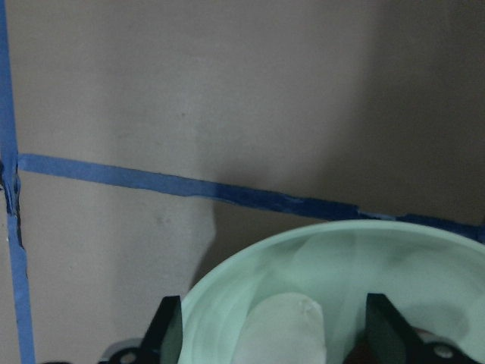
The straight-line distance between the gripper tips and the pale green plate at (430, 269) is 7.7 cm.
